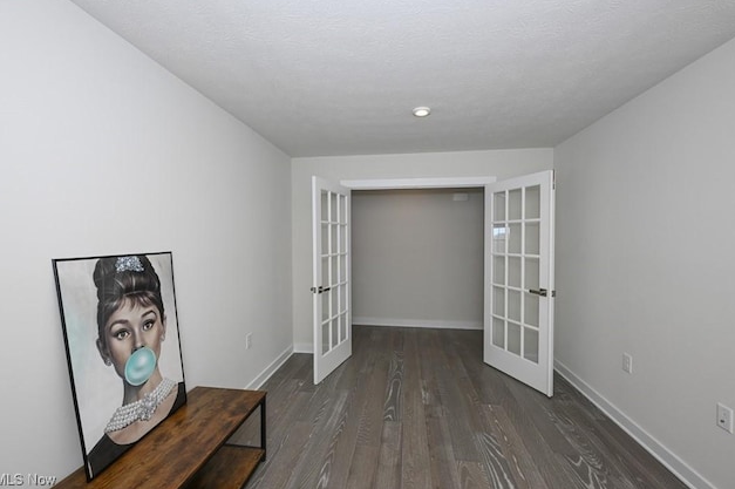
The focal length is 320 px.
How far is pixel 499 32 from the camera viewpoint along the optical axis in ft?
4.96

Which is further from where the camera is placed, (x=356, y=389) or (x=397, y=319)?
(x=397, y=319)

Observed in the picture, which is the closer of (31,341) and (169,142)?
(31,341)

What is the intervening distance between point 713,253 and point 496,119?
64.0 inches

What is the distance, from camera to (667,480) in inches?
72.2

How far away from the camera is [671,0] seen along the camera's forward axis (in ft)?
4.33

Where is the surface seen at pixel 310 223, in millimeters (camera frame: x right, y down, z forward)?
(-695, -254, 3853)

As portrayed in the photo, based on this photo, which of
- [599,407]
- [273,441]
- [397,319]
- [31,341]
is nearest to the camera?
[31,341]

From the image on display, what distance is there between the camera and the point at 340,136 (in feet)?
10.1

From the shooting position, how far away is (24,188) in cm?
116

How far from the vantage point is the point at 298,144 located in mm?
3345

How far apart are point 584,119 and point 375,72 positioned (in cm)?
189

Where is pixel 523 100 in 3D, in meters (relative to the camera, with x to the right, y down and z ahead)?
(1.10, -1.02, 2.28)

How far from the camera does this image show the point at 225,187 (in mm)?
2482

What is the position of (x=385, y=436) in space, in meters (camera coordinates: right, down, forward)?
(0.12, 1.32, 2.20)

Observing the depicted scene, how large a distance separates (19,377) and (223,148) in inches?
70.6

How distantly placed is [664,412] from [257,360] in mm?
3006

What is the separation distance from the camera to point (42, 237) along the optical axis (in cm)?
122

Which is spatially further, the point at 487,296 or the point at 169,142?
the point at 487,296

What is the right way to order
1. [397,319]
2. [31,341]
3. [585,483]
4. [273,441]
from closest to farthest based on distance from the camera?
[31,341], [585,483], [273,441], [397,319]

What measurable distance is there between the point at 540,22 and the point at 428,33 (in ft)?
1.64

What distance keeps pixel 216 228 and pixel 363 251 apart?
2.93m

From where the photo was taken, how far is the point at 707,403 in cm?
173
